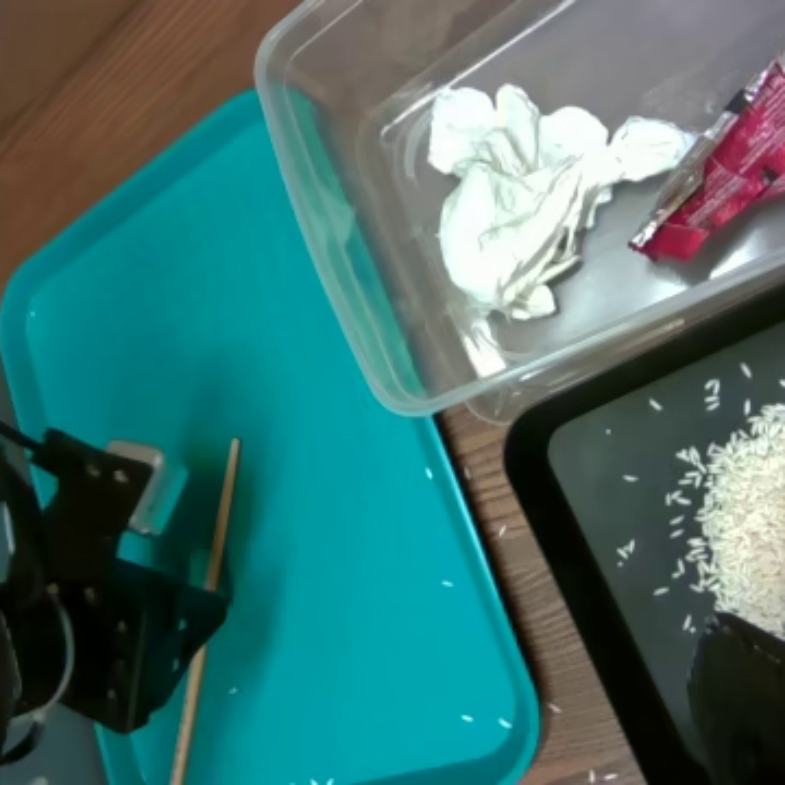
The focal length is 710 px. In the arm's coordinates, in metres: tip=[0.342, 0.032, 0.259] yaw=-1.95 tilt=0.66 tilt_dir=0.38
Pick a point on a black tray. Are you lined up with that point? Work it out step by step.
Black tray: pixel (589, 437)
Going straight down, the gripper lands at: (619, 482)
Gap right in the picture ≈ -0.013 m
Gap up in the picture ≈ 0.022 m
Picture right, in the arm's axes = (cos(yaw), sin(yaw)) = (cos(-1.95), sin(-1.95)) = (-0.370, -0.929)
Picture up, in the arm's axes = (-sin(yaw), cos(yaw)) = (0.929, -0.370)
Move = gap right × picture right + gap up × picture up = -0.013 × (-0.370, -0.929) + 0.022 × (0.929, -0.370) = (0.025, 0.004) m
New position = tip + move = (0.342, 0.032) + (0.025, 0.004) = (0.367, 0.036) m
Length of the move = √(0.025² + 0.004²) = 0.025 m
Lined up (within 0.02 m)? 0.025 ≥ 0.02, so no
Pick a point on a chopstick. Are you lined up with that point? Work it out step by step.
Chopstick: pixel (232, 469)
Going straight down, the gripper lands at: (619, 482)
Gap right in the picture ≈ -0.225 m
Gap up in the picture ≈ -0.002 m
Picture right, in the arm's axes = (cos(yaw), sin(yaw)) = (cos(-1.95), sin(-1.95)) = (-0.370, -0.929)
Picture up, in the arm's axes = (-sin(yaw), cos(yaw)) = (0.929, -0.370)
Move = gap right × picture right + gap up × picture up = -0.225 × (-0.370, -0.929) + (-0.002) × (0.929, -0.370) = (0.081, 0.210) m
New position = tip + move = (0.342, 0.032) + (0.081, 0.210) = (0.423, 0.242) m
Length of the move = √(0.081² + 0.210²) = 0.225 m
Lined up (within 0.02 m)? 0.225 ≥ 0.02, so no
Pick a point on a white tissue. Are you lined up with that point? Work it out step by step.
White tissue: pixel (537, 164)
Going straight down, the gripper lands at: (619, 482)
Gap right in the picture ≈ -0.033 m
Gap up in the picture ≈ 0.150 m
Picture right, in the arm's axes = (cos(yaw), sin(yaw)) = (cos(-1.95), sin(-1.95)) = (-0.370, -0.929)
Picture up, in the arm's axes = (-sin(yaw), cos(yaw)) = (0.929, -0.370)
Move = gap right × picture right + gap up × picture up = -0.033 × (-0.370, -0.929) + 0.150 × (0.929, -0.370) = (0.152, -0.025) m
New position = tip + move = (0.342, 0.032) + (0.152, -0.025) = (0.494, 0.007) m
Length of the move = √(0.152² + (-0.025)²) = 0.154 m
Lined up (within 0.02 m)? 0.154 ≥ 0.02, so no
